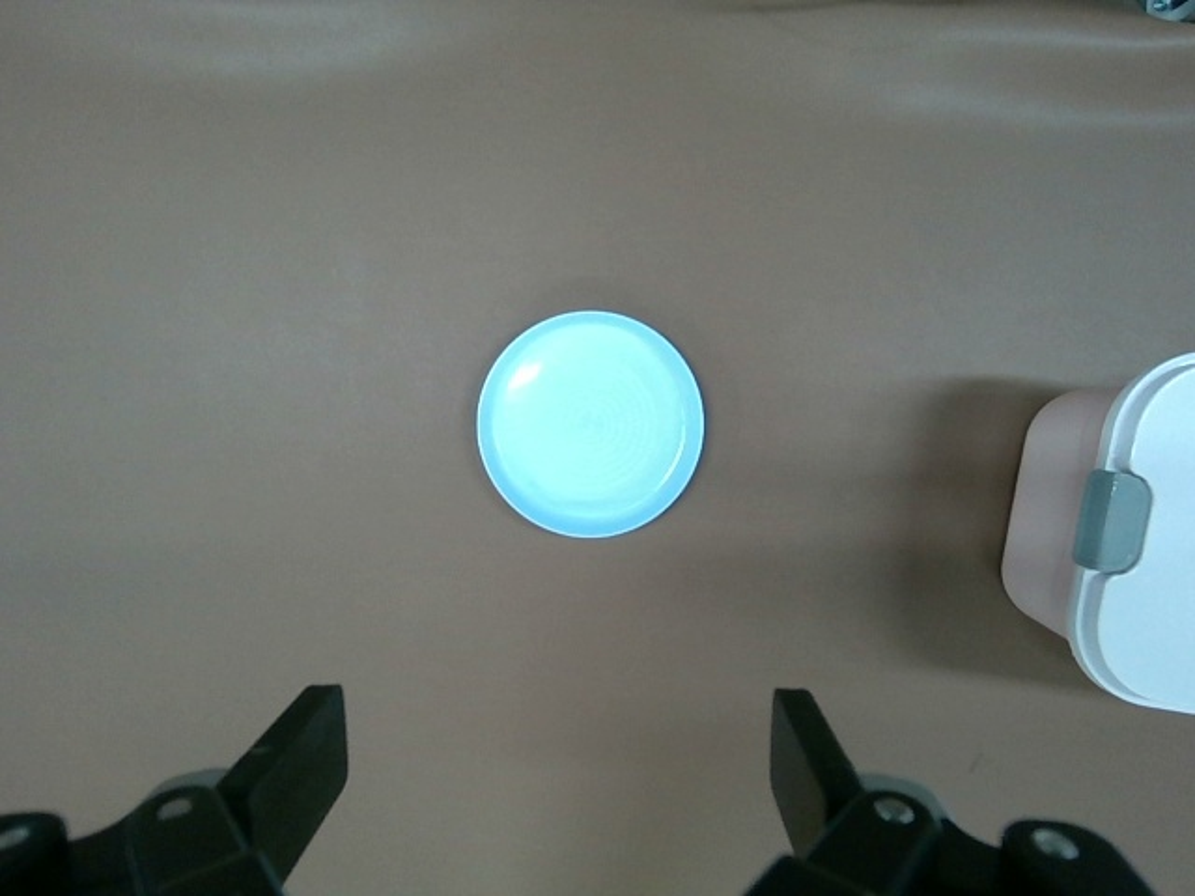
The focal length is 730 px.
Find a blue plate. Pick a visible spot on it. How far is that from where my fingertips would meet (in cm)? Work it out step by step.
Where the fingertips would meet: at (558, 729), depth ≈ 16.4 cm
Blue plate: at (590, 419), depth ≈ 60.6 cm
Forward = object depth - fingertip depth = 60.6 - 16.4 = 44.2 cm
Right of the fingertips ≈ 0.0 cm
Down from the fingertips ≈ -9.3 cm
Total distance = sqrt(forward^2 + right^2 + down^2) = sqrt(44.2^2 + 0.0^2 + (-9.3)^2) = 45.2 cm
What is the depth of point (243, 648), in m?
0.624
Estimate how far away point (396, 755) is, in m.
0.632
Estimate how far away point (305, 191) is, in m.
0.593
